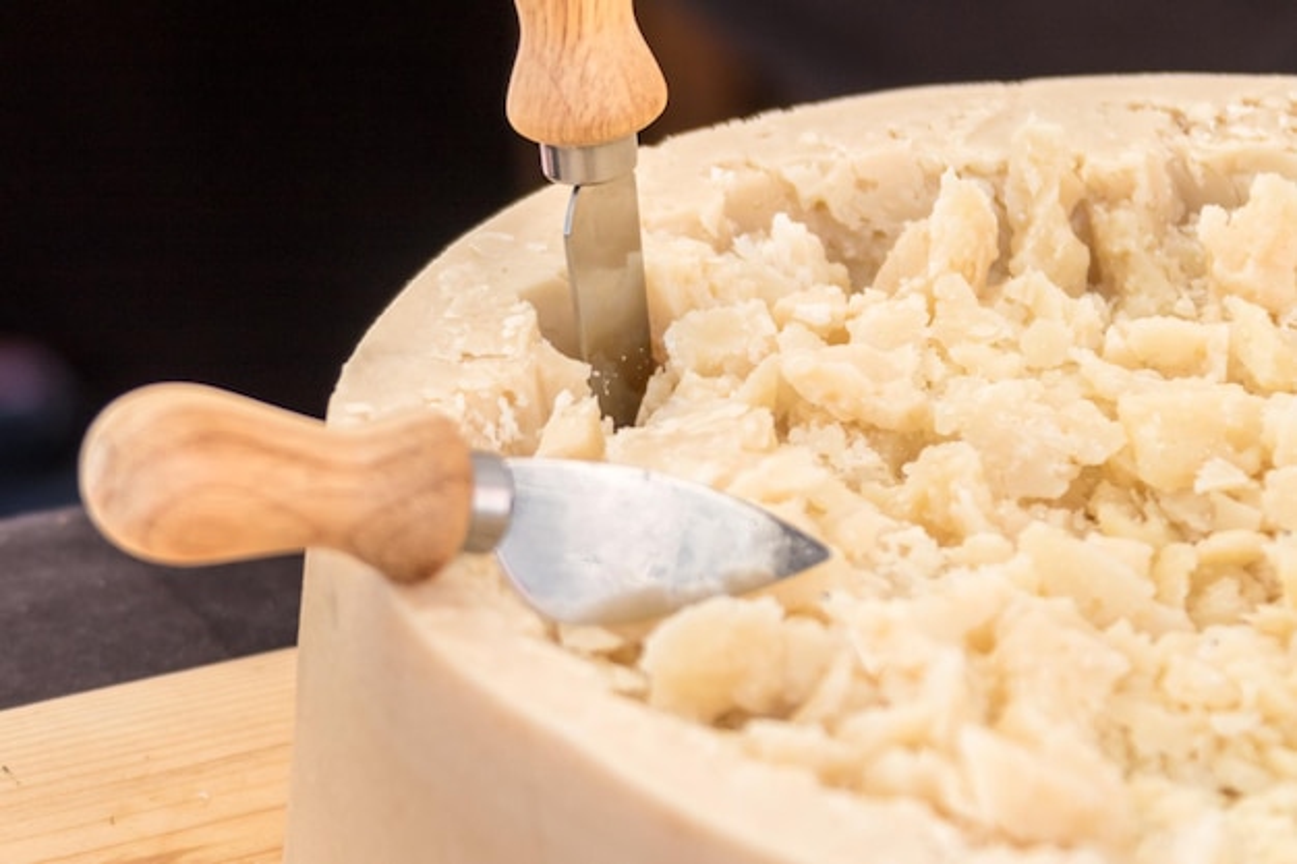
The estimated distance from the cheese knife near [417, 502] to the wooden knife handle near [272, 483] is 1.5 inches.
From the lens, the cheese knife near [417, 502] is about 23.6 inches away.
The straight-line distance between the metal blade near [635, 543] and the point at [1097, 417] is 6.3 inches.
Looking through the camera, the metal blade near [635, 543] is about 25.1 inches away.
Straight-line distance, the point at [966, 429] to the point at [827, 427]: 1.6 inches.
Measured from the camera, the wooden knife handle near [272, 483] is 22.8 inches away.
